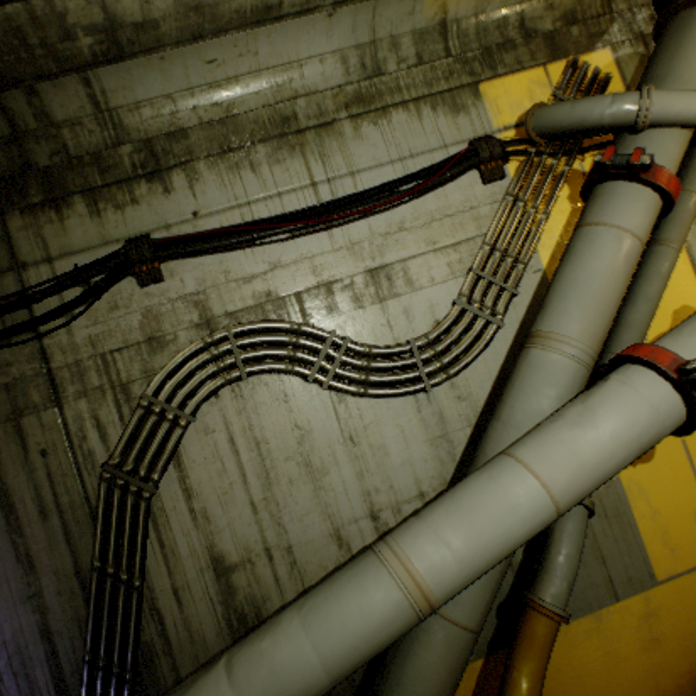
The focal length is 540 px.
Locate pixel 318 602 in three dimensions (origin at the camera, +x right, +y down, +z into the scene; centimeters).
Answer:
(-19, 148, 315)

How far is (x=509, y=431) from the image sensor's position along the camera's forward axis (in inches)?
155

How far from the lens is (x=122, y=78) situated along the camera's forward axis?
3.98 meters

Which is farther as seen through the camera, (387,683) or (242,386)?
(242,386)

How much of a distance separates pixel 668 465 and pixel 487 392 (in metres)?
1.68

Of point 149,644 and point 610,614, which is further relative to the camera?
point 610,614

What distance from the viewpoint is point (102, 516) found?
3845mm

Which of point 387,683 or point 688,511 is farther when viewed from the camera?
point 688,511

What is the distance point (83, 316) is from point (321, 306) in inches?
74.3

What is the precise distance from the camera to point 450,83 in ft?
15.8

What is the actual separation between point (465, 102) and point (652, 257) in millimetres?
2011

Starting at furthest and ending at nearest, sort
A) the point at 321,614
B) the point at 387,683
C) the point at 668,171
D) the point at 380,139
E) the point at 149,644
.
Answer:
the point at 380,139 > the point at 668,171 > the point at 149,644 > the point at 387,683 > the point at 321,614

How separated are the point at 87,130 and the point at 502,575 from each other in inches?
178

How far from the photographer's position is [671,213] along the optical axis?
473cm

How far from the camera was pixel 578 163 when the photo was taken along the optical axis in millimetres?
5009

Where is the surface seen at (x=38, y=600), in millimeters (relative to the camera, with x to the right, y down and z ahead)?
(-2313, 1876, 3774)

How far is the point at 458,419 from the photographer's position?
4573 mm

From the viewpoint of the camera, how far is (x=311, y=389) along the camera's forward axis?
14.2ft

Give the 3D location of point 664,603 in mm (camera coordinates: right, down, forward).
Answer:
(2569, 2110, 4797)

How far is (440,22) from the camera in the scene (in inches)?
187

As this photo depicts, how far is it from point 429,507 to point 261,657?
132cm

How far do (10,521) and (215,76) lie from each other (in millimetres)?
3808

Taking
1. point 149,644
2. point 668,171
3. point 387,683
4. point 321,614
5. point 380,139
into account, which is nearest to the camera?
point 321,614
